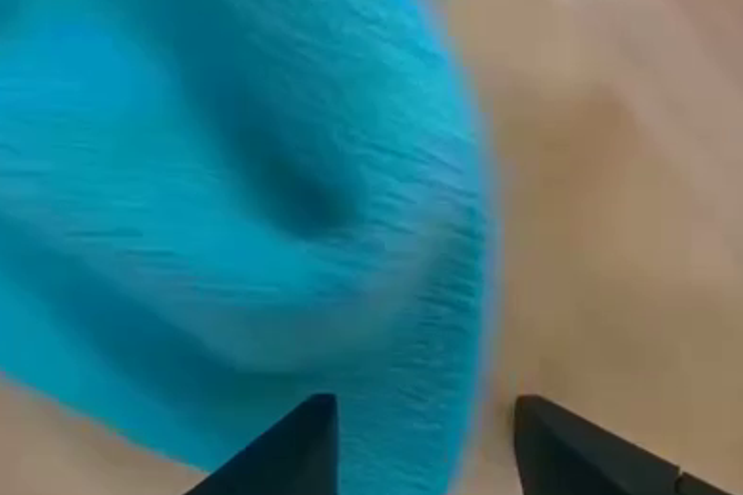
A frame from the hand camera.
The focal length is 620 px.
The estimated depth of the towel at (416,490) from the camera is 12 centimeters.
